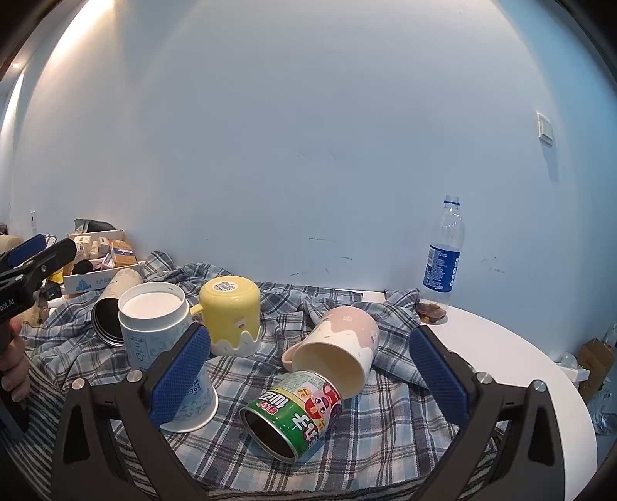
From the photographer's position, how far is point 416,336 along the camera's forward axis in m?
0.094

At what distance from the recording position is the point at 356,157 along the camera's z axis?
0.459 m

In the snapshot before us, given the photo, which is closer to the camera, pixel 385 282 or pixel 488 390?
pixel 488 390

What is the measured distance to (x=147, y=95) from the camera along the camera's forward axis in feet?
1.377

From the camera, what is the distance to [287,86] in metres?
0.418

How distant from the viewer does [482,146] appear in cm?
41.9

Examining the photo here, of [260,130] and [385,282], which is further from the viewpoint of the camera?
[385,282]

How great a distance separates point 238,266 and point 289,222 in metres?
0.160

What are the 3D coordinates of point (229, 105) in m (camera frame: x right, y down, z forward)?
(-0.177, -0.343, 0.435)

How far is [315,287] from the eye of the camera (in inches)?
21.10

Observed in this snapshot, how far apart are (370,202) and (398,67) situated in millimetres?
344

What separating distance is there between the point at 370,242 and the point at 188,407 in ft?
1.502

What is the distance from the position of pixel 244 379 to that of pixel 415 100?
0.612 metres

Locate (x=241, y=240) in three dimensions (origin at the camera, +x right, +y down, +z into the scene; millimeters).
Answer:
(-149, -38, 524)

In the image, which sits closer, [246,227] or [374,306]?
[374,306]

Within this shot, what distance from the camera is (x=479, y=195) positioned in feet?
1.497

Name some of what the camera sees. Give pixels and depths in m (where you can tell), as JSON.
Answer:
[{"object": "blue-patterned paper cup", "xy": [166, 347]}, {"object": "plaid cloth", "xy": [386, 436], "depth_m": 0.177}, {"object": "yellow mug", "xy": [231, 316], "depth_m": 0.270}, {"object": "green can", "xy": [297, 416], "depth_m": 0.151}, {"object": "pink mug", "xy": [339, 347], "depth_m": 0.212}]

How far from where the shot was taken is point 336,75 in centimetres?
40.4
